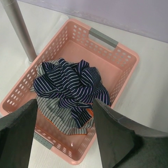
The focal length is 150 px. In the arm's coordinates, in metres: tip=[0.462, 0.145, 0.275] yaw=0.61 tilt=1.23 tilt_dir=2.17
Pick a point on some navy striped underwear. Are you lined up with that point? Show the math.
Navy striped underwear: at (72, 84)
Going straight down, the gripper lands at: (62, 122)
Gap right in the picture ~ 0.018 m
Gap up in the picture ~ 0.062 m
Picture right, in the arm's axes = (cos(yaw), sin(yaw)) = (cos(0.61), sin(0.61)) = (0.820, 0.573)
Picture up, in the arm's axes = (-sin(yaw), cos(yaw)) = (-0.573, 0.820)
Move = gap right * picture right + gap up * picture up = 0.018 * (0.820, 0.573) + 0.062 * (-0.573, 0.820) = (-0.021, 0.061) m
New position = tip + move = (0.462, 0.145) + (-0.021, 0.061) = (0.441, 0.206) m
Length of the move = sqrt((-0.021)**2 + 0.061**2) = 0.065 m
Lined up (within 0.02 m)? 0.065 >= 0.02, so no
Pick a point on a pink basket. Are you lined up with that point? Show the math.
Pink basket: at (114, 56)
Going straight down, the gripper lands at: (62, 122)
Gap right in the picture ~ 0.140 m
Gap up in the picture ~ 0.176 m
Picture right, in the arm's axes = (cos(yaw), sin(yaw)) = (cos(0.61), sin(0.61)) = (0.820, 0.573)
Picture up, in the arm's axes = (-sin(yaw), cos(yaw)) = (-0.573, 0.820)
Move = gap right * picture right + gap up * picture up = 0.140 * (0.820, 0.573) + 0.176 * (-0.573, 0.820) = (0.014, 0.225) m
New position = tip + move = (0.462, 0.145) + (0.014, 0.225) = (0.476, 0.370) m
Length of the move = sqrt(0.014**2 + 0.225**2) = 0.225 m
Lined up (within 0.02 m)? 0.225 >= 0.02, so no
